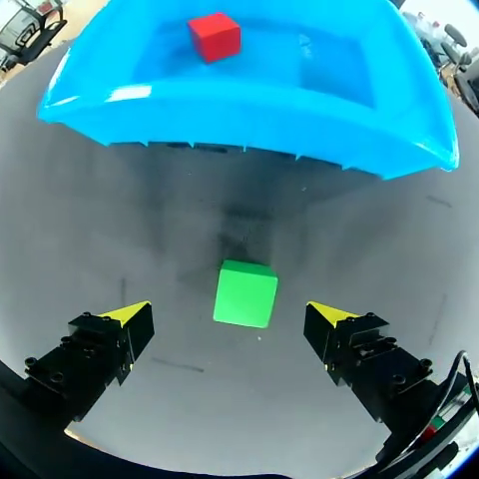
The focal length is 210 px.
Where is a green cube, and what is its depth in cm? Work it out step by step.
Position in the image: (245, 293)
Endpoints: (216, 289), (274, 299)
Size in pixels = sqrt((274 - 216)^2 + (299 - 289)^2) = 59 px
True size ≈ 3.0 cm
Depth = focal length * true size / size in pixels = 210 * 3.0 / 59 = 10.7 cm
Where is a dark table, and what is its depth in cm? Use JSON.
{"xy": [58, 229], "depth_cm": 13.9}
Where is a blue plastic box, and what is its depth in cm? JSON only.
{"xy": [228, 130], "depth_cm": 10.2}
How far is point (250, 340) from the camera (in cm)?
13.2
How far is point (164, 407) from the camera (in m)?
0.138
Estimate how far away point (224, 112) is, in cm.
7.9
